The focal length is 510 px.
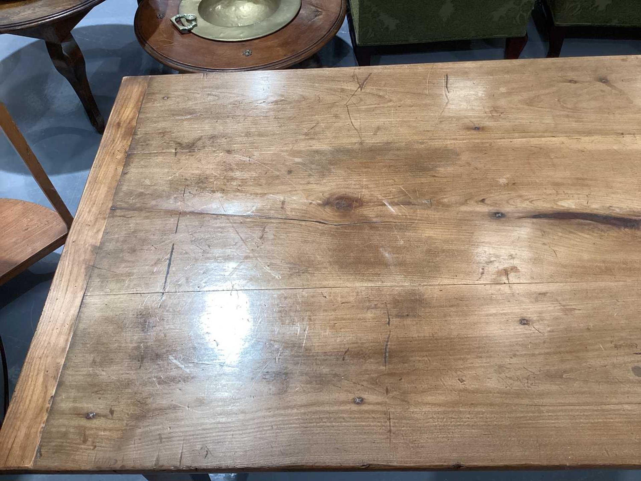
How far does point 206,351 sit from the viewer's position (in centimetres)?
68

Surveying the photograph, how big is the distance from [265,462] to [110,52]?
196cm

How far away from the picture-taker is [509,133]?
0.88 m

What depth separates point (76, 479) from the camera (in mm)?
1184

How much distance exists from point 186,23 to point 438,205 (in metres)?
1.12

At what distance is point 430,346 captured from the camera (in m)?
0.67

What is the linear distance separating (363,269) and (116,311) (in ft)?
1.17

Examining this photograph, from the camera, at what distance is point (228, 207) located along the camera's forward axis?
0.82 metres

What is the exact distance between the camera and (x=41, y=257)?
134 cm

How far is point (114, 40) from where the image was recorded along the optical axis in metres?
2.11

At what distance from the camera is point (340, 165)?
0.86 meters

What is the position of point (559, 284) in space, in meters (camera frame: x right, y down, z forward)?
(0.34, 0.06, 0.72)

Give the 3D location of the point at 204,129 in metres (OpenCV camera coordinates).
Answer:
(-0.21, -0.20, 0.92)

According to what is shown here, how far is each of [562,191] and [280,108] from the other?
508mm

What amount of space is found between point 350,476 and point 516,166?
2.51 feet

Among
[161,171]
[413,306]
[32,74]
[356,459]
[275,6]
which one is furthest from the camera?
[32,74]

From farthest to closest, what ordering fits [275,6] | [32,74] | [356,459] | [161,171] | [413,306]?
[32,74], [275,6], [161,171], [413,306], [356,459]

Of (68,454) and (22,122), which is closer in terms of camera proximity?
(68,454)

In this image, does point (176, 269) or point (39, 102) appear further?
point (39, 102)

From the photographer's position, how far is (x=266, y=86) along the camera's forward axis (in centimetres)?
98

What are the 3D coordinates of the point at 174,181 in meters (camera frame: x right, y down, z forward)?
(-0.25, -0.10, 0.85)

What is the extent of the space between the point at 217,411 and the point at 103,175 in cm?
47

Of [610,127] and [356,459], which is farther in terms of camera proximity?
[610,127]
